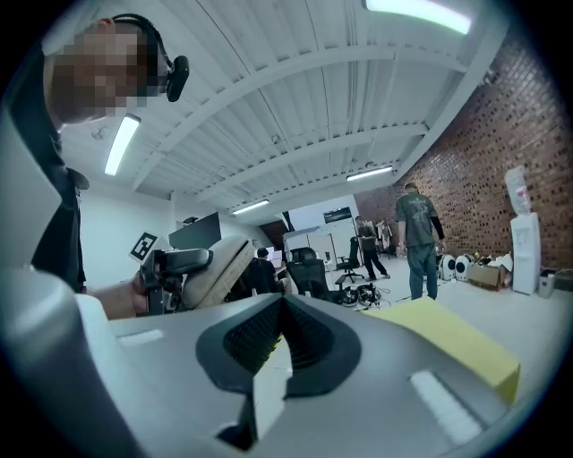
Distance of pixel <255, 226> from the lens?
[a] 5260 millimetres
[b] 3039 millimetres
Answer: a
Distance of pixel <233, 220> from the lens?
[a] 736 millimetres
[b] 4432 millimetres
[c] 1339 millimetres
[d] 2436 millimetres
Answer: b
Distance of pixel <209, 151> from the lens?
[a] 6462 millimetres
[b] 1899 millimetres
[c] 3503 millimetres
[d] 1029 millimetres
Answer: b
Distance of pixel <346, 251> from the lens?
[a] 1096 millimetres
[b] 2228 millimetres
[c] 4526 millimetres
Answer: c
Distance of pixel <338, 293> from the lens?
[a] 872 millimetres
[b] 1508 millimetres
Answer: b
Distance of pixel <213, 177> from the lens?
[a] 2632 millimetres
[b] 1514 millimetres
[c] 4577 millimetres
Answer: a
